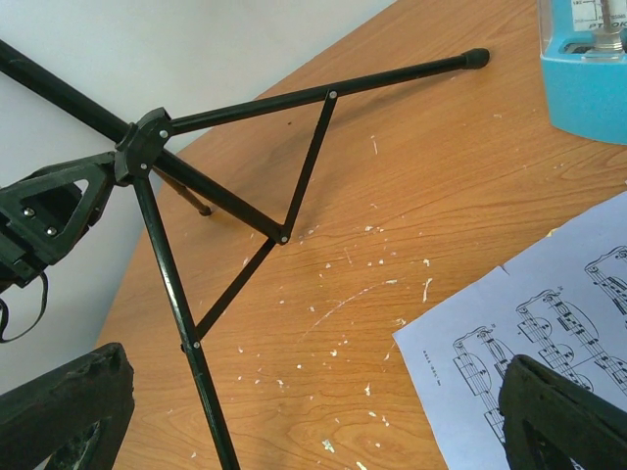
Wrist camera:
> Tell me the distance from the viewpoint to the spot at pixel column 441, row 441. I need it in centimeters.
23.7cm
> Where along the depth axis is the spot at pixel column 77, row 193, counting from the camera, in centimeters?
33.6cm
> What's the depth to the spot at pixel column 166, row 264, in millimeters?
299mm
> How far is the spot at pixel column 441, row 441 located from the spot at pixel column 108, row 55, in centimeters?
82.7cm
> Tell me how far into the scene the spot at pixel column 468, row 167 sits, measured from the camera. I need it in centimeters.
32.9cm
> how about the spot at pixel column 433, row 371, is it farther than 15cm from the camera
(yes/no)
Yes
